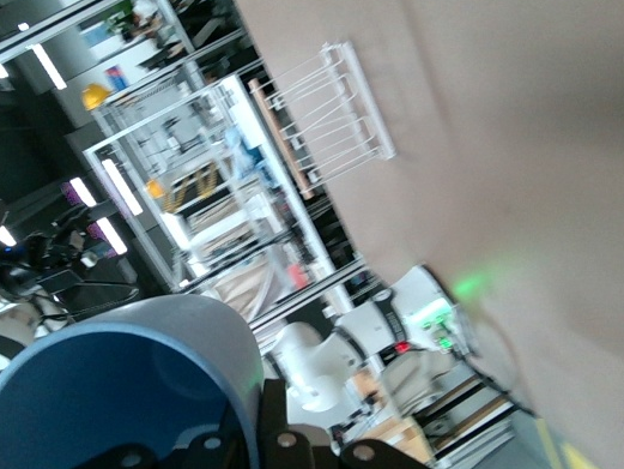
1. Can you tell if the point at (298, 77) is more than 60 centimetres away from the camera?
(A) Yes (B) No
A
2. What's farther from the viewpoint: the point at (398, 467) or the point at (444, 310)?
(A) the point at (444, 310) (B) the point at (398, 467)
A
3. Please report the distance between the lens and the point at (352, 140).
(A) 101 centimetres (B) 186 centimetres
A
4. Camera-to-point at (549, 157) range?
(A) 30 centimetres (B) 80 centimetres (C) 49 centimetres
C
